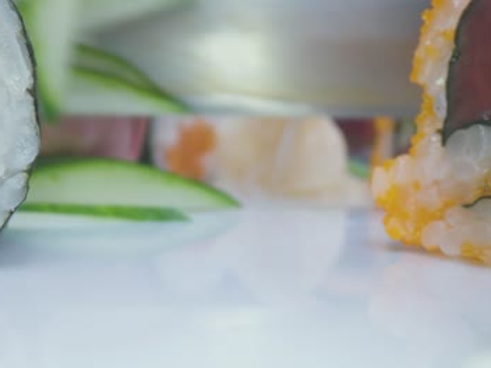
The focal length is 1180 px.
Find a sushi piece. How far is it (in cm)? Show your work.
Position in the image: (264, 158)
Opposite edges: (152, 141), (364, 180)
Size in the image = √((364 − 152)² + (180 − 141)²) = 216 px
Physical size ≈ 4.7 cm
Depth = focal length × physical size ÷ size in the image = 1180 × 4.7 ÷ 216 = 25.7 cm
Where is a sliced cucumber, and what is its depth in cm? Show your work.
Position in the image: (122, 187)
Opposite edges: (32, 179), (236, 204)
Size in the image = √((236 − 32)² + (204 − 179)²) = 206 px
Physical size ≈ 3.8 cm
Depth = focal length × physical size ÷ size in the image = 1180 × 3.8 ÷ 206 = 21.8 cm
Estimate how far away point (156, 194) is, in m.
0.23
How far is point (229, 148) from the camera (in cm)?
26.1
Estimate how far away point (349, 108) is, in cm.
25.4
